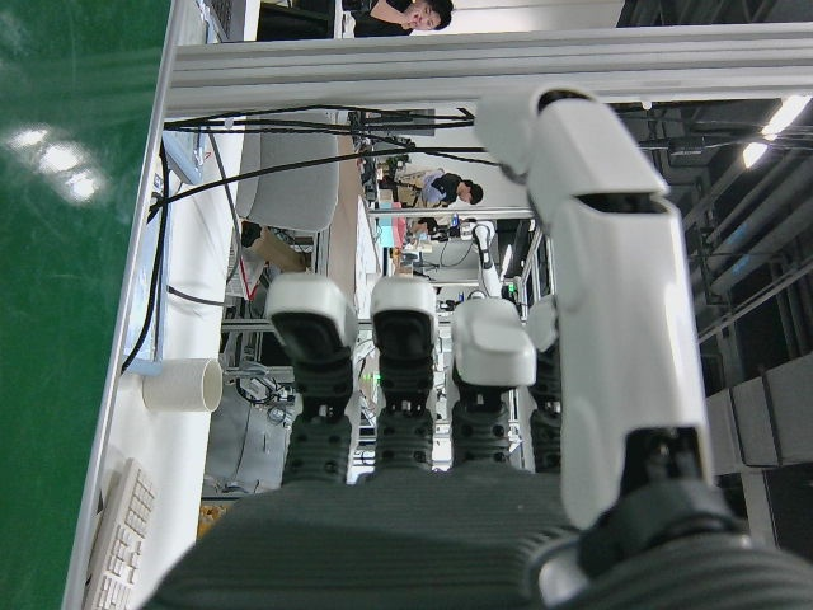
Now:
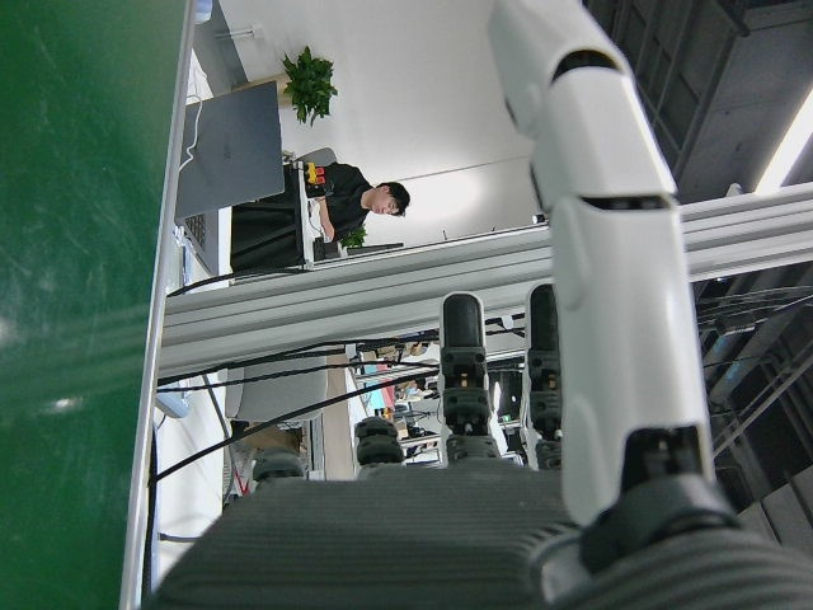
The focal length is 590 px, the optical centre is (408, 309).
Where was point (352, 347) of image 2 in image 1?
[348, 117]
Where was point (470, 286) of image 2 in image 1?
[460, 72]
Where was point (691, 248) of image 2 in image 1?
[670, 68]
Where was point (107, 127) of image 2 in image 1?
out of view
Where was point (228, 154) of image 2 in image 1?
out of view
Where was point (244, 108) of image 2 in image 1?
out of view
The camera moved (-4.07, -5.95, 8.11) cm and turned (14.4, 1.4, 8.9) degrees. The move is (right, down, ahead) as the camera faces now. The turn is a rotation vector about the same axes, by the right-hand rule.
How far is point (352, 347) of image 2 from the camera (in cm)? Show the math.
In image 1: (348, 117)
Lens distortion: small
With the camera's turn undone = (348, 117) rotated by (-14.4, -1.4, -8.9) degrees = (320, 283)
Disparity in y = 283 - 347 = -64 px
Pixels from centre = 283 - 309 = -26 px
Depth = (focal length * move down - pixels from centre * move ahead) / disparity = (590 * (-5.95) - (-26) * 8.11) / (-64) = (-3510.5 - (-210.86)) / (-64) = -3299.64 / (-64) = 51.6 cm
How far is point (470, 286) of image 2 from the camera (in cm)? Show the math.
In image 1: (460, 72)
Lens distortion: small
With the camera's turn undone = (460, 72) rotated by (-14.4, -1.4, -8.9) degrees = (419, 227)
Disparity in y = 227 - 286 = -59 px
Pixels from centre = 227 - 309 = -82 px
Depth = (focal length * move down - pixels from centre * move ahead) / disparity = (590 * (-5.95) - (-82) * 8.11) / (-59) = (-3510.5 - (-665.02)) / (-59) = -2845.48 / (-59) = 48.2 cm
